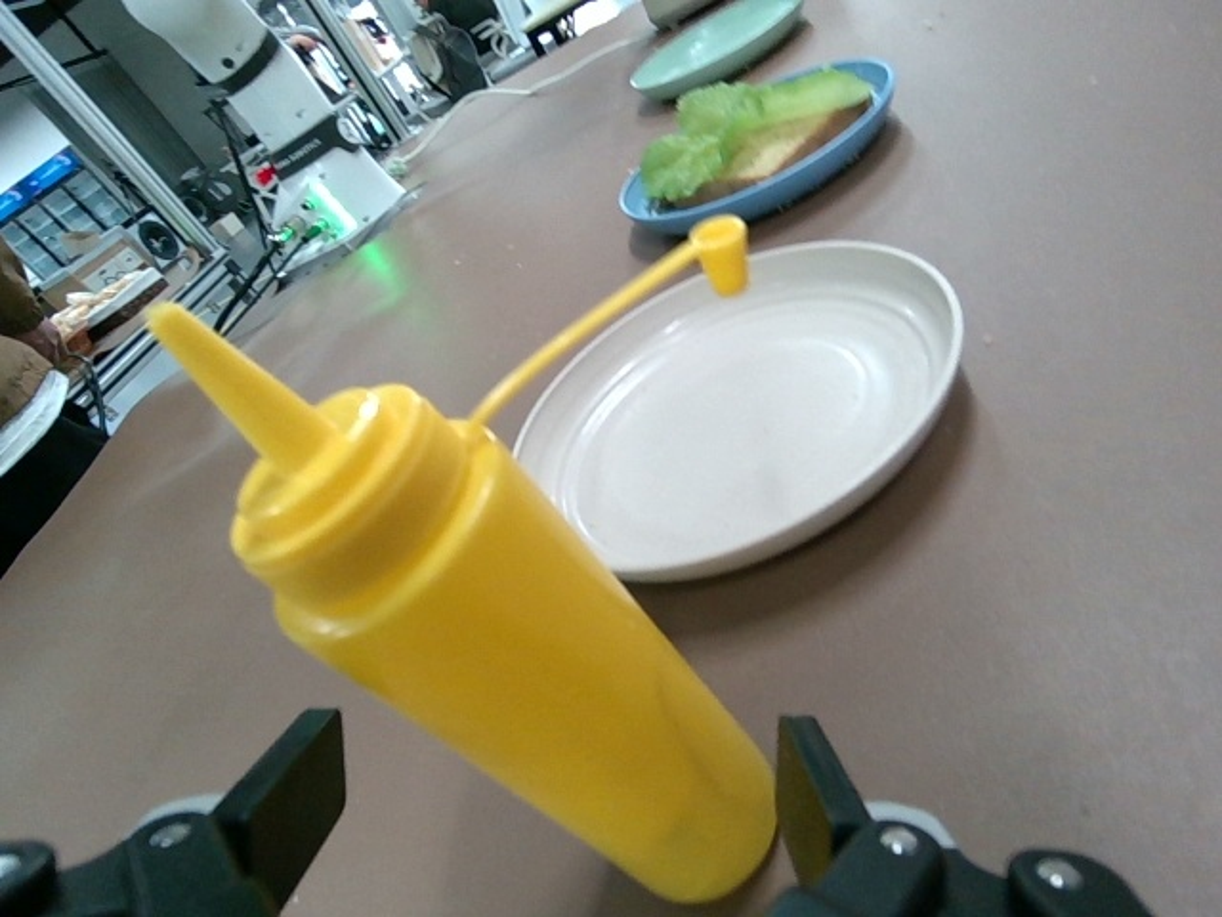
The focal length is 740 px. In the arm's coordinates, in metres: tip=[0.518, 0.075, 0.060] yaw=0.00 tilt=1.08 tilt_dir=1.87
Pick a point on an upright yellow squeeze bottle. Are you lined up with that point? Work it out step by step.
Upright yellow squeeze bottle: pixel (497, 633)
Where the gripper would land, going straight down: (567, 730)
Offset right in the image ≈ 0.021 m (as if seen from straight overhead; perspective puts the point's pixel left of the landing spot)
Offset up in the image ≈ -0.018 m (as if seen from straight overhead; perspective puts the point's pixel above the landing spot)
Image right, in the arm's axes = (cos(yaw), sin(yaw)) = (cos(0.00), sin(0.00)) = (1.000, 0.000)
Image up, in the arm's axes = (-sin(yaw), cos(yaw)) = (0.000, 1.000)
Move = offset right × image right + offset up × image up = 0.021 × (1.000, 0.000) + (-0.018) × (0.000, 1.000) = (0.021, -0.018) m
Target = tip + move = (0.518, 0.075) + (0.021, -0.018) = (0.539, 0.057) m
Length of the move = √(0.021² + (-0.018)²) = 0.028 m
Lined up (within 0.02 m)? 0.028 ≥ 0.02, so no
